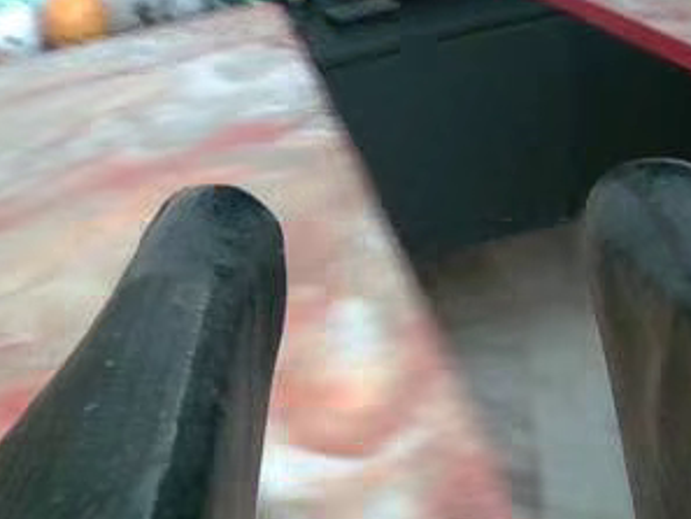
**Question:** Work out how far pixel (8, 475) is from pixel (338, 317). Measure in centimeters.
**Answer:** 31.8cm

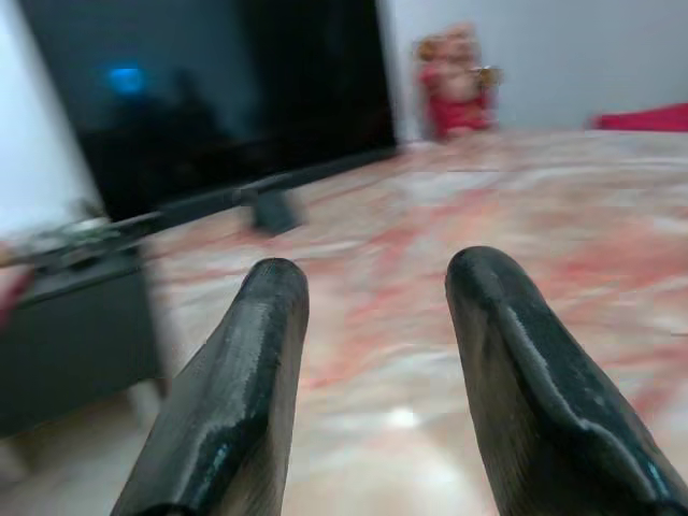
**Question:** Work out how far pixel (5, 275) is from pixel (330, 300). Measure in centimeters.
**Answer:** 67.9cm

